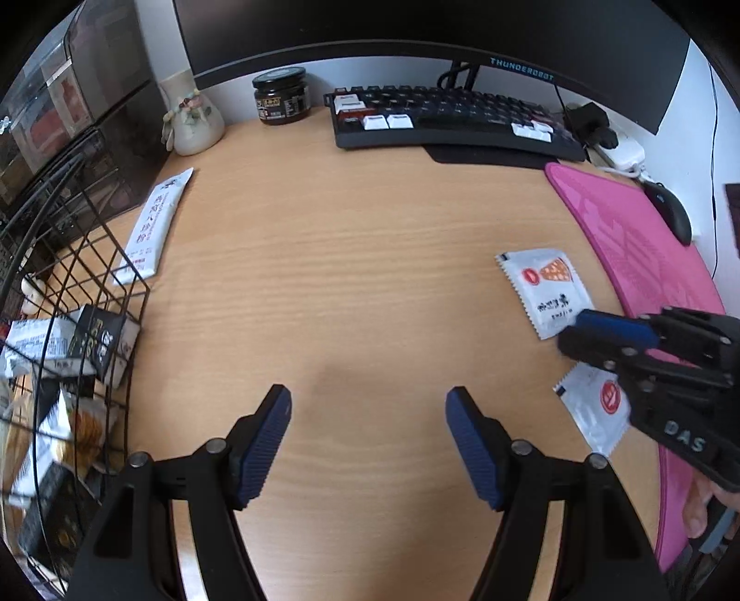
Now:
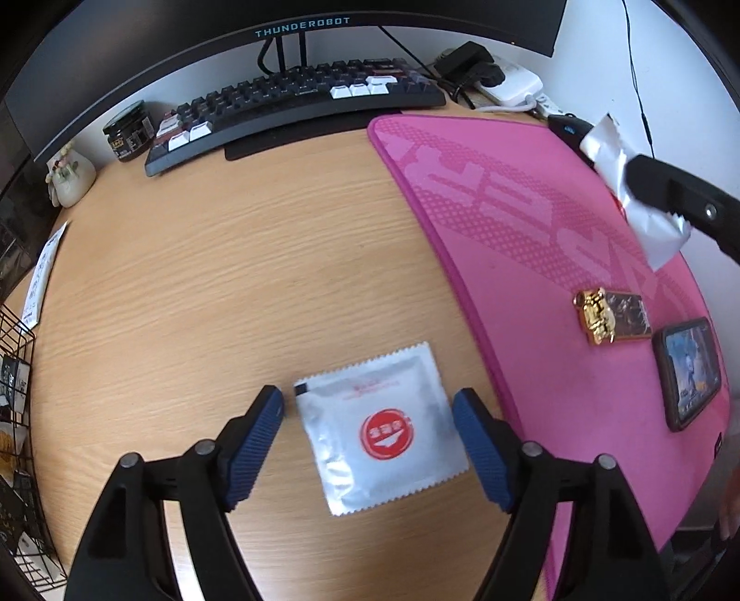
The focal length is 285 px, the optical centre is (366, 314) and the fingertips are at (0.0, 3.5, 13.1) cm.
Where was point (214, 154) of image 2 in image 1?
[412, 150]
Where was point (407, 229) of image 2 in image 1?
[596, 267]
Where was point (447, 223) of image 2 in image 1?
[617, 268]
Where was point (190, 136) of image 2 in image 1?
[390, 123]
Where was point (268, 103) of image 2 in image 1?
[463, 120]
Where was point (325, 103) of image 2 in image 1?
[509, 136]
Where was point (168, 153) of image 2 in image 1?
[362, 131]
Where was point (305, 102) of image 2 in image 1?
[493, 130]
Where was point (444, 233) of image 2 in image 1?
[618, 276]
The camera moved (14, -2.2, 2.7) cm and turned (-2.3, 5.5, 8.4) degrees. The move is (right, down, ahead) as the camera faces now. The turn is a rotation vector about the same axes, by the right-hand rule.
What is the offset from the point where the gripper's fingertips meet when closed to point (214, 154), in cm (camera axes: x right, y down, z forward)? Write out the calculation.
In image 1: (412, 150)
Lens distortion: too large to triangulate
Estimated depth ≈ 20.6 cm
Right of the camera ≈ -14.1 cm
Down from the camera ≈ -14.9 cm
From the fingertips = (right, down, depth) − fingertips = (-14.1, -14.9, 20.6) − (0.0, 3.5, 13.1) = (-14.1, -18.4, 7.5) cm
Between the fingers? no
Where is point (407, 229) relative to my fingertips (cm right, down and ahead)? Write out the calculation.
In image 1: (596, 267)
Lens distortion: too large to triangulate
Estimated depth ≈ 16.3 cm
Right of the camera ≈ 2.4 cm
Down from the camera ≈ -5.1 cm
From the fingertips = (right, down, depth) − fingertips = (2.4, -5.1, 16.3) − (0.0, 3.5, 13.1) = (2.4, -8.6, 3.2) cm
Between the fingers? no
